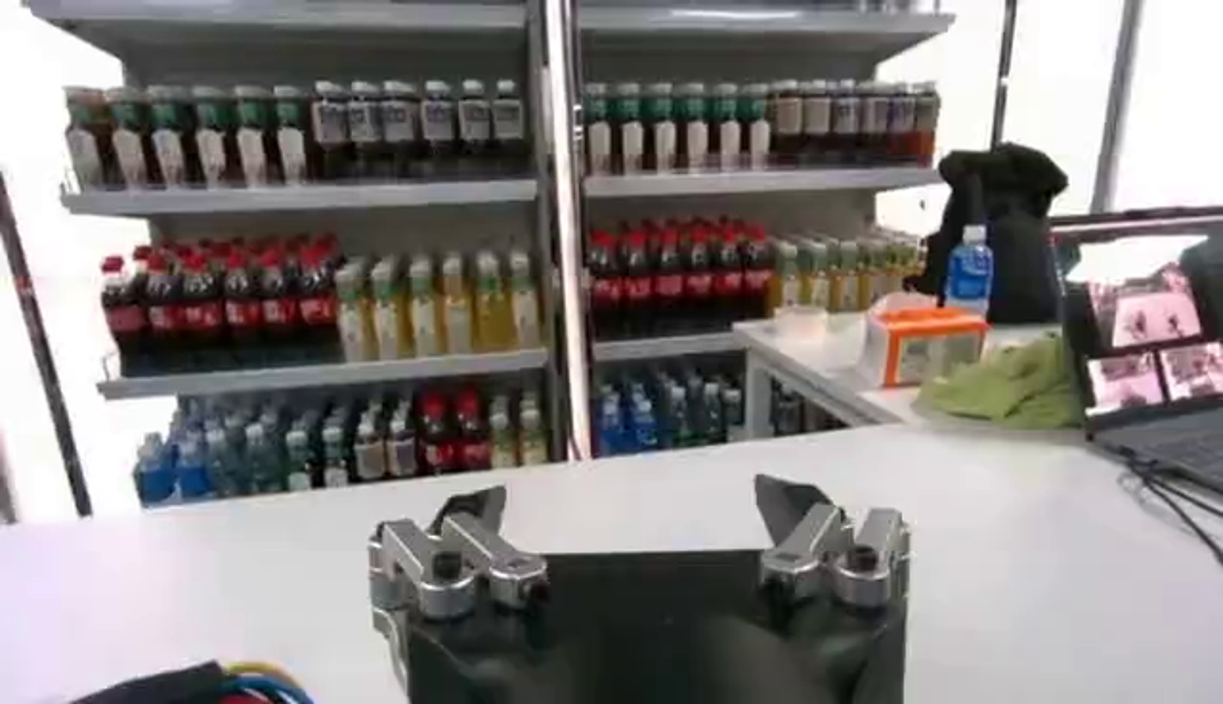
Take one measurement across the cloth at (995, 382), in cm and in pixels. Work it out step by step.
True size ~ 9.1 cm
Opposite edges: (989, 352), (1004, 425)
Size in the image = sqrt((1004 - 989)**2 + (425 - 352)**2) = 75 px
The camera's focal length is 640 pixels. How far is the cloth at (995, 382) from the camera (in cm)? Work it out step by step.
Depth = focal length * true size / size in the image = 640 * 9.1 / 75 = 77.7 cm
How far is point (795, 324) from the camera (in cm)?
118.6
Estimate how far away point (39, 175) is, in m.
1.686
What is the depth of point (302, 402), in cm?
152.0
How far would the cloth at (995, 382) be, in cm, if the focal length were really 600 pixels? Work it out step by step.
Depth = focal length * true size / size in the image = 600 * 9.1 / 75 = 72.8 cm
